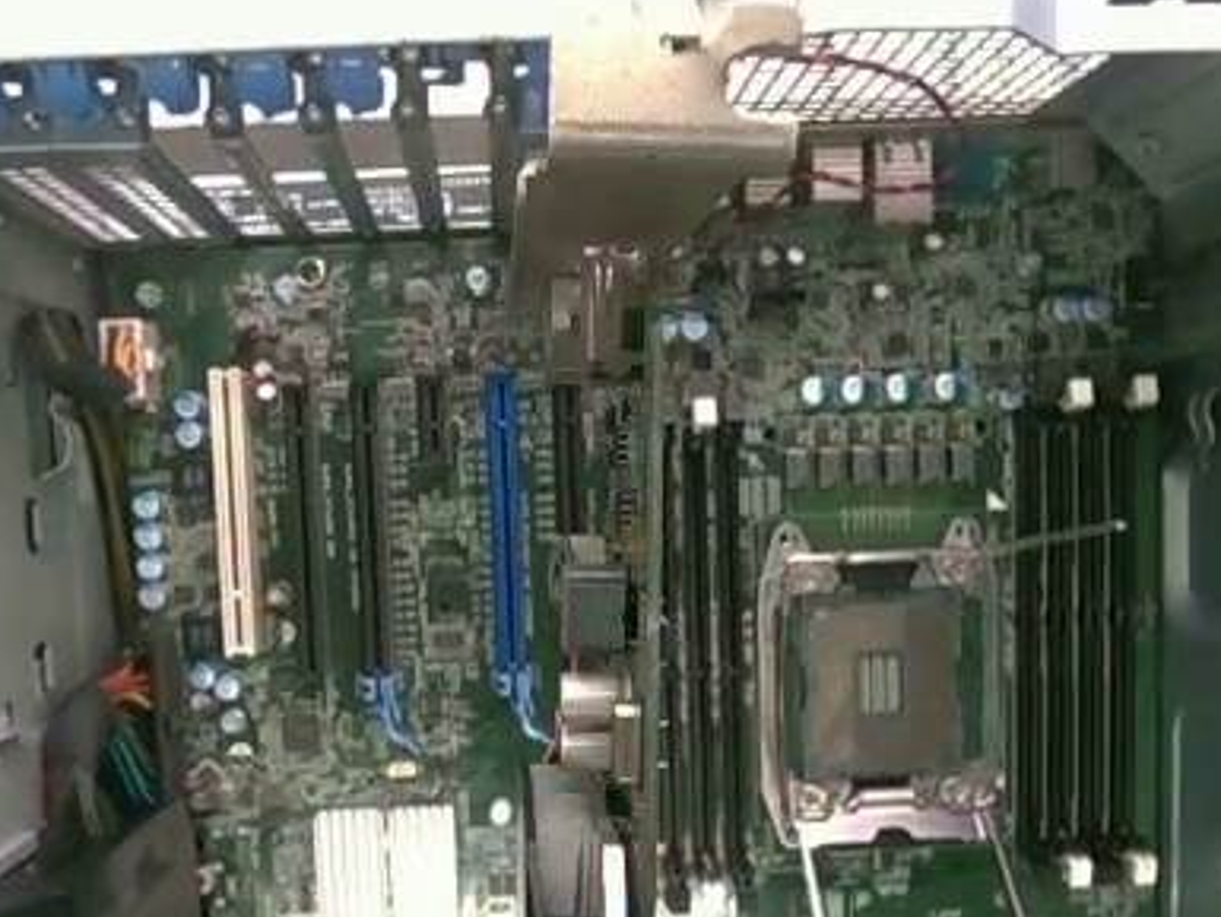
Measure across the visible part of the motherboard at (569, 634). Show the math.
Real size ≈ 31.2 cm
Edges: (152, 649), (1154, 615)
Size in the image = √((1154 - 152)² + (649 - 615)²) = 1003 px
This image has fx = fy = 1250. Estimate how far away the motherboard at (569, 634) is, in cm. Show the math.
Depth = focal length · real size / size in the image = 1250 · 31.2 / 1003 = 38.9 cm
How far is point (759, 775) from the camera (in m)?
0.396
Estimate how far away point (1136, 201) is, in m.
0.384
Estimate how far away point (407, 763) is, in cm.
39.0
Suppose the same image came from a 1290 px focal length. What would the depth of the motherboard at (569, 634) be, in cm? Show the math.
Depth = focal length · real size / size in the image = 1290 · 31.2 / 1003 = 40.1 cm
